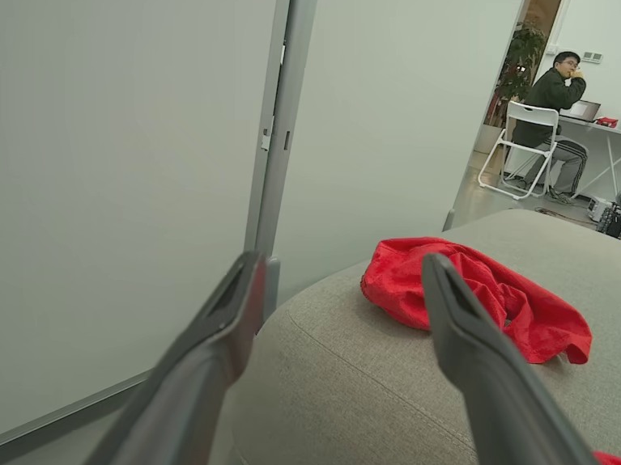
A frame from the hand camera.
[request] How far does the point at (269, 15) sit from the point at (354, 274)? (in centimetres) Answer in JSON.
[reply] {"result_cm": 41.6}
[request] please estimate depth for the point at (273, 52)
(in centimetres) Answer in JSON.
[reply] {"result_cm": 64.5}
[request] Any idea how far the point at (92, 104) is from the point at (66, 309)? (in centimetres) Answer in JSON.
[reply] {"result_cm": 27.6}
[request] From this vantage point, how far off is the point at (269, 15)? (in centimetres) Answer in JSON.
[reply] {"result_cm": 61.3}
